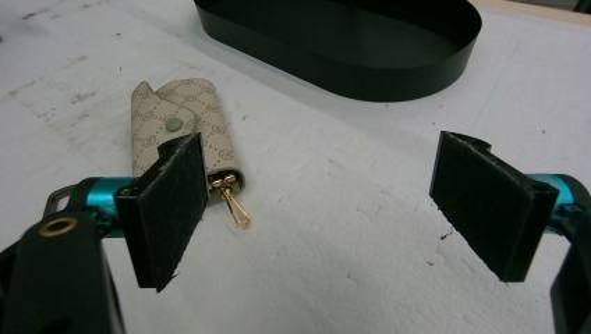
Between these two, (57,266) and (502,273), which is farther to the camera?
(502,273)

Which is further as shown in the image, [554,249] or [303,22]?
[303,22]

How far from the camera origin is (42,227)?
0.210 feet

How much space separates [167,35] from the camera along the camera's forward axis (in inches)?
12.86

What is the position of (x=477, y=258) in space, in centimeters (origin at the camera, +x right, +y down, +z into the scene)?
(8.9, 4.5, 14.7)

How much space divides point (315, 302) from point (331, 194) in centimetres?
6.3

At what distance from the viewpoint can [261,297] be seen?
0.14 meters

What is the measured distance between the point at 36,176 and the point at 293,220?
0.18 meters

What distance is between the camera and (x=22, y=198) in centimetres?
19.3

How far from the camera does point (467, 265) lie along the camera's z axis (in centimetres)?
14.4

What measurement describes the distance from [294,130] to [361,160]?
5.4 centimetres

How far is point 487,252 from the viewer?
0.08 meters

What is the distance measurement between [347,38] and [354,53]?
1.10 inches

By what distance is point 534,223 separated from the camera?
2.66 inches

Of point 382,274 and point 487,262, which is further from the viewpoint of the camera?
point 382,274

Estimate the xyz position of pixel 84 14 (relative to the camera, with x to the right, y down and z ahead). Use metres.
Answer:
(-0.273, -0.197, 0.390)

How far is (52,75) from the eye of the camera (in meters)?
0.29

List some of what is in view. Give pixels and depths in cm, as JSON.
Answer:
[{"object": "black oval tray", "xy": [361, 48], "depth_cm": 27.9}]
